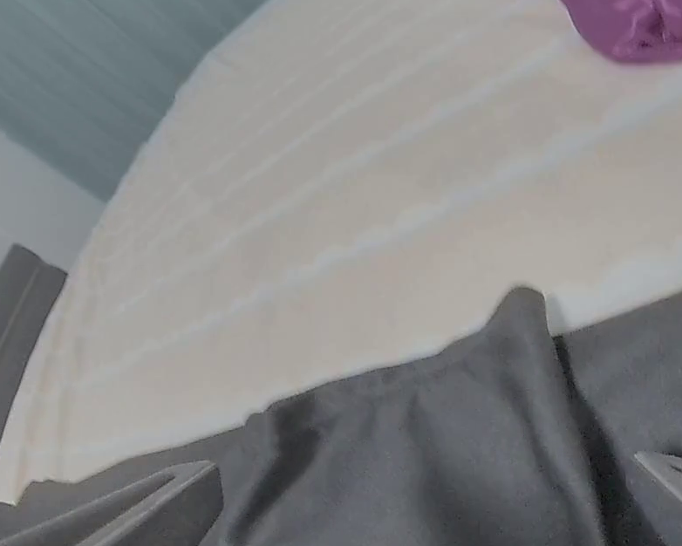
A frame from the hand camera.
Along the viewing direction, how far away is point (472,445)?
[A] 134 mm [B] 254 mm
[A] 134 mm
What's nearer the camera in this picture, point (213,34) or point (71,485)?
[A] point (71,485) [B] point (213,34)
[A] point (71,485)
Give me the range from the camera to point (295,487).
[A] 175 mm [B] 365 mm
[A] 175 mm
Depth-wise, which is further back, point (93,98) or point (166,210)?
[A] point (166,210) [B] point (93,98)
[B] point (93,98)
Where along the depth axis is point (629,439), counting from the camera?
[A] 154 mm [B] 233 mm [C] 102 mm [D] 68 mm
[C] 102 mm
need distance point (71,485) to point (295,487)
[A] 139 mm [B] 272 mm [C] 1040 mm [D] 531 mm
[B] 272 mm
